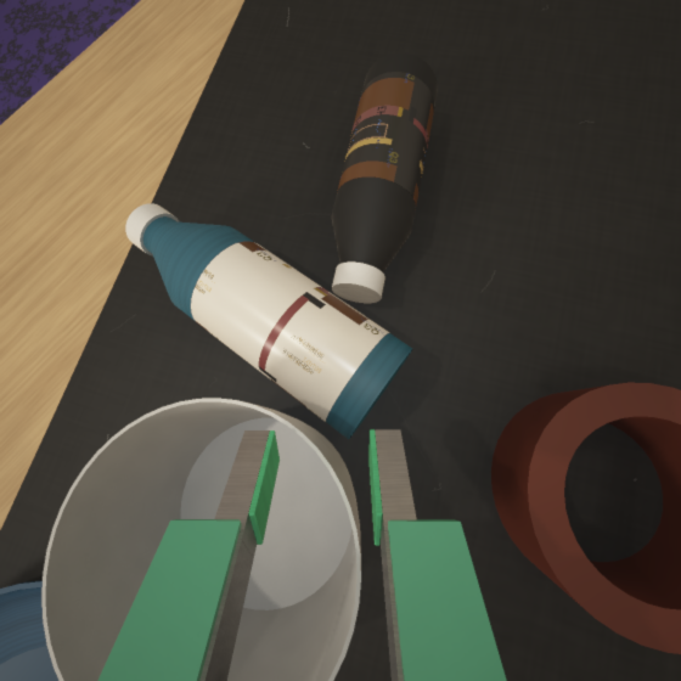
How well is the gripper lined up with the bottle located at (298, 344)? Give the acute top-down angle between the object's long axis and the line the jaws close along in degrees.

37 degrees

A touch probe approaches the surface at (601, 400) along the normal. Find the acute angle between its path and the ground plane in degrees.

90 degrees

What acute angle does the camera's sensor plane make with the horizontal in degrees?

14 degrees

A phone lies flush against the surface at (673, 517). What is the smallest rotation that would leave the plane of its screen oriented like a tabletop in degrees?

90 degrees

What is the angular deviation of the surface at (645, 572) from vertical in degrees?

0 degrees

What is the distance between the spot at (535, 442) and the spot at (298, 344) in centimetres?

12 cm

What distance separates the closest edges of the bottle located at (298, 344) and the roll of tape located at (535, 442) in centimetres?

7 cm

